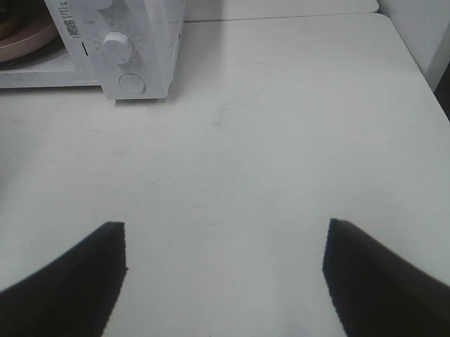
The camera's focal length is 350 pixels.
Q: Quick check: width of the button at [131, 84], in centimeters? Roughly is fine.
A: Maybe 4 centimeters.
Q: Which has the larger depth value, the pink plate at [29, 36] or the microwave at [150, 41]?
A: It would be the pink plate.
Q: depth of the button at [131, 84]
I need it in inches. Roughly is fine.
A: The depth is 20 inches.
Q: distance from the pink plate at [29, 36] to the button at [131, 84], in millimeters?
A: ~212 millimeters
